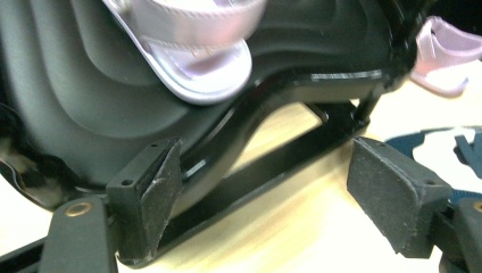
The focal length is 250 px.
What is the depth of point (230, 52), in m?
0.134
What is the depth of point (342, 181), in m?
0.231
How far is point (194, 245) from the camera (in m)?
0.193
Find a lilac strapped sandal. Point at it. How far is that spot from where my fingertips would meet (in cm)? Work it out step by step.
Where the fingertips would meet: pixel (262, 153), depth ≈ 11.4 cm
Lilac strapped sandal: pixel (449, 47), depth ≈ 32.0 cm
Ahead = object depth − fingertip depth = 32.0 − 11.4 = 20.6 cm
Right of the fingertips ≈ 26.3 cm
Down from the fingertips ≈ -12.4 cm
Distance = √(ahead² + right² + down²) = √(20.6² + 26.3² + (-12.4)²) = 35.6 cm
